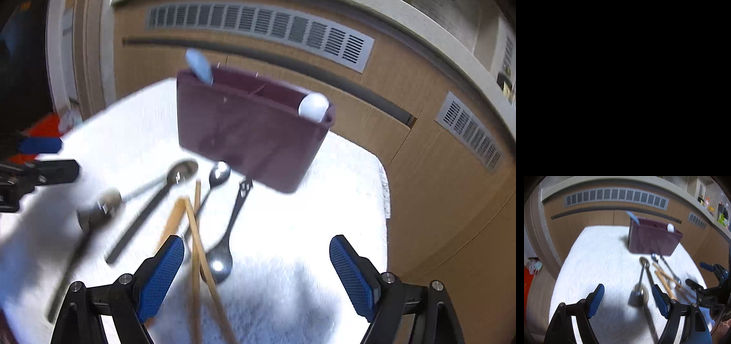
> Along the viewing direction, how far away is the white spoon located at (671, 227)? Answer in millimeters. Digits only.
255
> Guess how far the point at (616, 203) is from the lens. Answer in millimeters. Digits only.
318
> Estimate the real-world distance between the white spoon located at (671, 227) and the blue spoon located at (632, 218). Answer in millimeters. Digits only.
162
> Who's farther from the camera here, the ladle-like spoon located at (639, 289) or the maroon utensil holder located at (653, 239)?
maroon utensil holder
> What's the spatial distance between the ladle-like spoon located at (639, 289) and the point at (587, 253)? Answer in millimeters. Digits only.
196
